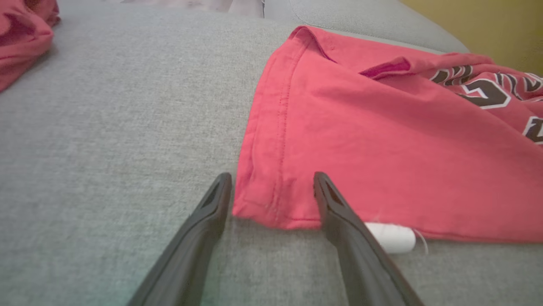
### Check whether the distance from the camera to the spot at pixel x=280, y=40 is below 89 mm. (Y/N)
N

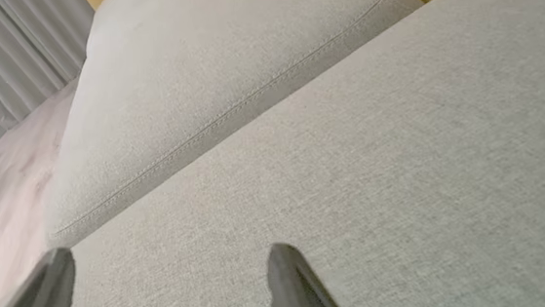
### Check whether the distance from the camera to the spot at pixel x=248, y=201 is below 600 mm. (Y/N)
Y

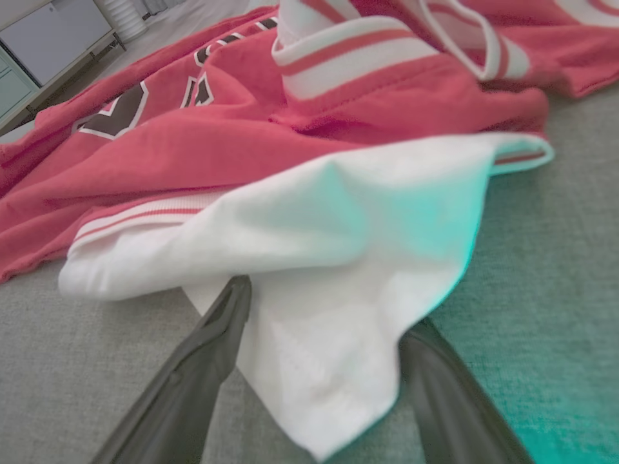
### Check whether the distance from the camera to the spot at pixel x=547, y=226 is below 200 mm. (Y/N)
Y

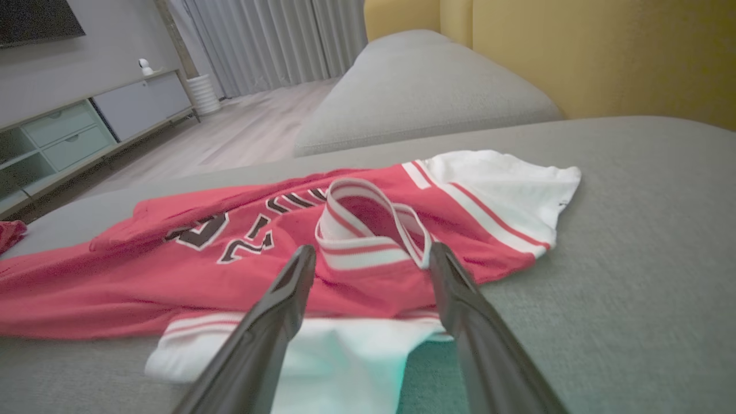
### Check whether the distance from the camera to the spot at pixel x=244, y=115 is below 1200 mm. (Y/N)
N

